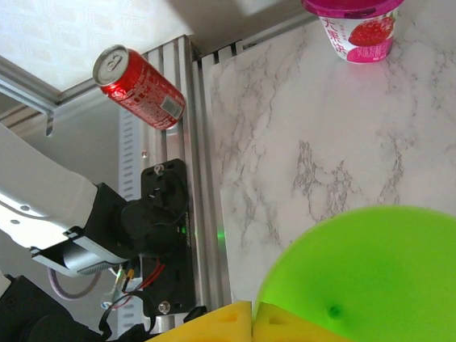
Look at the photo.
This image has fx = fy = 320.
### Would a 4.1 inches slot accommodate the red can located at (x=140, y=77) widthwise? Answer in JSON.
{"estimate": true}

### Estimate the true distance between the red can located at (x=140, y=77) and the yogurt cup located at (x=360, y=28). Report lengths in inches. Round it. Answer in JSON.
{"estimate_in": 10}

